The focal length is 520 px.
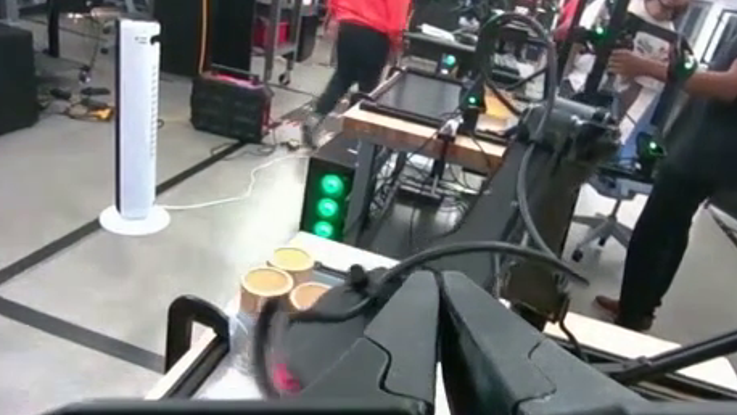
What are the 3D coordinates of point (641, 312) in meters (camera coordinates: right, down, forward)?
(1.149, 0.444, 2.131)

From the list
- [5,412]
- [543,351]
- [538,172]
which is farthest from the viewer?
[5,412]

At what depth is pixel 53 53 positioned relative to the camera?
4.500 meters

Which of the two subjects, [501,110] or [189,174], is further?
[189,174]

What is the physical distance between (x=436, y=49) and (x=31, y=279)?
233.1cm

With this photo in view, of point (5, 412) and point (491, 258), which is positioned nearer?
point (491, 258)

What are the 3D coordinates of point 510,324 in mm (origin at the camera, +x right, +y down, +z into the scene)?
(22, 18, 78)

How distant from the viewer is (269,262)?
2.139 feet

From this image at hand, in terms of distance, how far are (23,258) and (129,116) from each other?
716 mm

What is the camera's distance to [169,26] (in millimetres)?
4211

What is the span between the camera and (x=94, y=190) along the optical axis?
2789mm

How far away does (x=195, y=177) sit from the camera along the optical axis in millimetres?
3131

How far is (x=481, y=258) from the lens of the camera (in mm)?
368

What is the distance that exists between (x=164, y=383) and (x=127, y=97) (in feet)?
6.296

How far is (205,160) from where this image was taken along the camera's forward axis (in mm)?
3399

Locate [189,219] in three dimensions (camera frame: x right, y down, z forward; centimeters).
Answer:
(-90.8, 6.1, 269.2)

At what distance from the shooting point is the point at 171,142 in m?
3.538

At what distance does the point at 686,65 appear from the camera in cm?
157.7

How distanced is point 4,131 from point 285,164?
168.4 centimetres

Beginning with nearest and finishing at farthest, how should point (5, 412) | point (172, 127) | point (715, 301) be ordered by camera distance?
point (5, 412) < point (715, 301) < point (172, 127)

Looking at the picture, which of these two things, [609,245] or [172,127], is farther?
[172,127]

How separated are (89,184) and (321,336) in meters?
2.976

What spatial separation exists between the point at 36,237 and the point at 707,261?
12.912 feet
